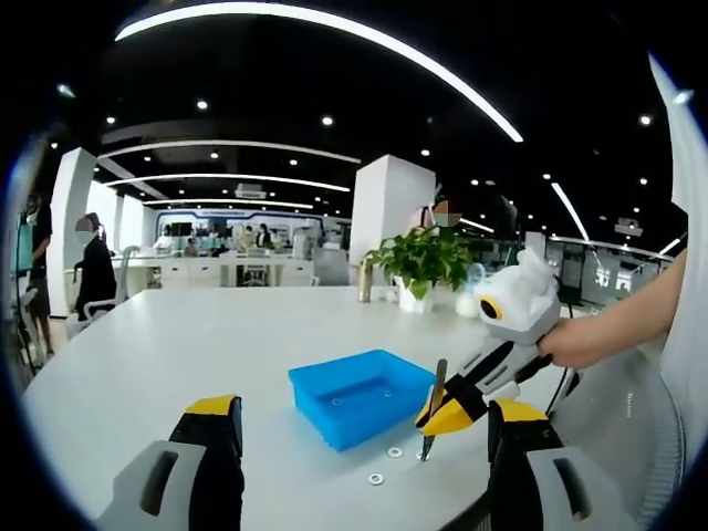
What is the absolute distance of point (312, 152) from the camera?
3.246 m

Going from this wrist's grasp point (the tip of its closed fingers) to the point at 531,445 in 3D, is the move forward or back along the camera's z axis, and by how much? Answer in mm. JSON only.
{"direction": "back", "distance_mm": 62}

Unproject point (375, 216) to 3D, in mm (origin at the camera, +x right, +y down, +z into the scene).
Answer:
(104, -1017, 3192)

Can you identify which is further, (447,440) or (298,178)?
(298,178)

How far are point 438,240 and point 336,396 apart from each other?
2.145ft

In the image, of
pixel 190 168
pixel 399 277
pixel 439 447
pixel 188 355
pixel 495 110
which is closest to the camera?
pixel 439 447

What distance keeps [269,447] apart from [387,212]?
3150 millimetres

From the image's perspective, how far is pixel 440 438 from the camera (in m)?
0.235

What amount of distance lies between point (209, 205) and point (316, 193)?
9.129 feet

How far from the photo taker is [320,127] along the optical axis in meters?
2.577

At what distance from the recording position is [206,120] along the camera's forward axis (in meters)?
1.922

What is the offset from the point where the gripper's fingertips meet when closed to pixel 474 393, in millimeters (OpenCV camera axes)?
(91, 36, 63)

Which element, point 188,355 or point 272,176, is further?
point 272,176

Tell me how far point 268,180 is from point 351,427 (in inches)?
215.17

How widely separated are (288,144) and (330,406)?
3.797 meters

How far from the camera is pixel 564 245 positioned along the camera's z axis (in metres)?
4.112

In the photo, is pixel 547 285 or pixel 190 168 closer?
pixel 547 285

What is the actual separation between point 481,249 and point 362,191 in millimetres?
3078

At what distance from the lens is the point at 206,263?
2.103m

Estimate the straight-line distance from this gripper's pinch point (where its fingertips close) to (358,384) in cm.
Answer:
25.2

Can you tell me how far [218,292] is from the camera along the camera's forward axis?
0.871 meters

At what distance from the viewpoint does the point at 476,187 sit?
3.818 m

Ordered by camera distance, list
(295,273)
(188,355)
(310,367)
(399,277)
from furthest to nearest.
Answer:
1. (295,273)
2. (399,277)
3. (188,355)
4. (310,367)

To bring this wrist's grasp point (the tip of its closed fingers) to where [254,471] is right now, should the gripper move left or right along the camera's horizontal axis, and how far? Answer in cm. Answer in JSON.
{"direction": "left", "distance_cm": 11.7}

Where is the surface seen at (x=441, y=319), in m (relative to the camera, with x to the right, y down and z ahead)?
(0.259, 0.109, 0.787)

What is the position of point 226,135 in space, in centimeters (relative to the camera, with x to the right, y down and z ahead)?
(-212.0, -228.0, 243.7)

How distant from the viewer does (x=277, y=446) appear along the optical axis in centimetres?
20.2
